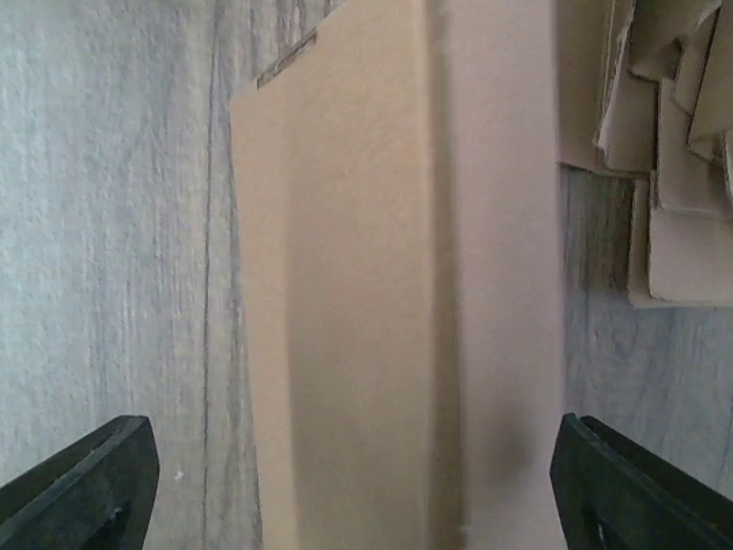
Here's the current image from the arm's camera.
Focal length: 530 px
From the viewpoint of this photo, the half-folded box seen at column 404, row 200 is 9.3 cm away.
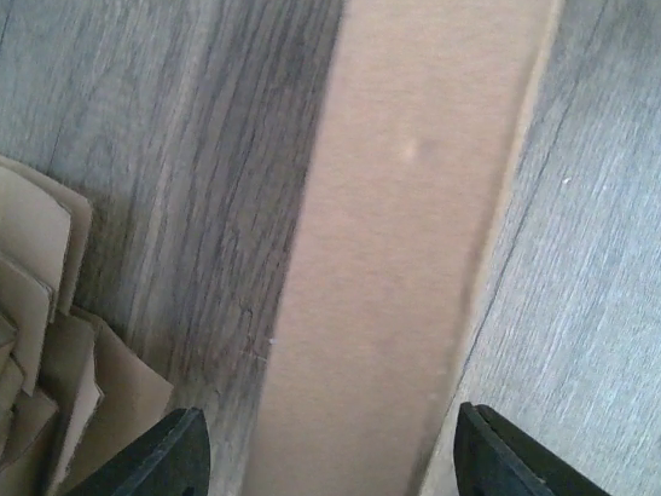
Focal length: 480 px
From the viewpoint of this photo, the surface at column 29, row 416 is 23.0 cm away.
